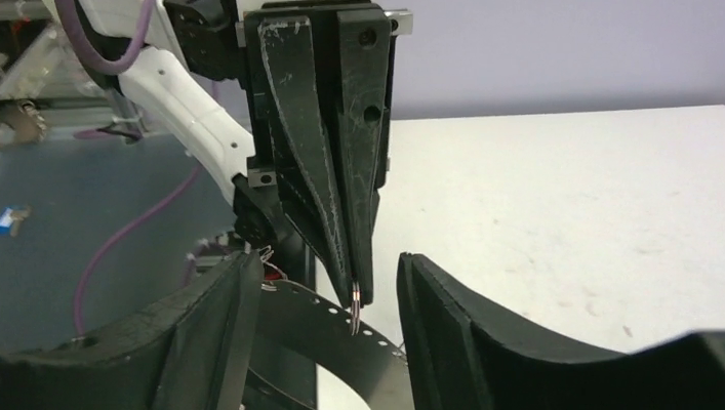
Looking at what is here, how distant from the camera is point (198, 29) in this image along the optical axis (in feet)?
0.988

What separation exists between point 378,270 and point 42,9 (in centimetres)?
105.4

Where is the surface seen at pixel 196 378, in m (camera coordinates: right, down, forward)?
(-0.033, 0.034, 0.085)

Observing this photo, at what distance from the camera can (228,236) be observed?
578 mm

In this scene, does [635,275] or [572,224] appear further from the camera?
[572,224]

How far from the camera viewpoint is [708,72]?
0.764 metres

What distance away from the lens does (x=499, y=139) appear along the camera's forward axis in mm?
726

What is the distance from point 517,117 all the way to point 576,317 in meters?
0.369

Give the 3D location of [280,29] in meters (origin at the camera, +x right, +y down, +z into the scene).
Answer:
(-0.032, -0.069, 0.174)

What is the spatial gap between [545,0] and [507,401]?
2.310 ft

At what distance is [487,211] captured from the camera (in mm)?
623

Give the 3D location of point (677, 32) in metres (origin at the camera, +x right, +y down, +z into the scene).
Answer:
(0.480, -0.264, 0.702)

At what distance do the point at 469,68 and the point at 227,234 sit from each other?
452 mm

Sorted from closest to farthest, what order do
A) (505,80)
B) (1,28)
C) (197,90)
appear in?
1. (197,90)
2. (505,80)
3. (1,28)

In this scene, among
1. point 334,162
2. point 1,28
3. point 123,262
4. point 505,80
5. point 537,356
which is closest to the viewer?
point 537,356

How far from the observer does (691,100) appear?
0.805 m

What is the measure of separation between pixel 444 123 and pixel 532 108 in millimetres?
165

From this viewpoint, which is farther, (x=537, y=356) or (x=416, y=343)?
(x=416, y=343)

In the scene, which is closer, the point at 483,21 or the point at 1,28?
the point at 483,21

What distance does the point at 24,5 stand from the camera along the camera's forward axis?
100.7 cm

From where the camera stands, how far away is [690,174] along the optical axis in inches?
26.73

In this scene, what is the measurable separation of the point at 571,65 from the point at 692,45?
0.186m

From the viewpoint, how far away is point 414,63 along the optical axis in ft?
2.295
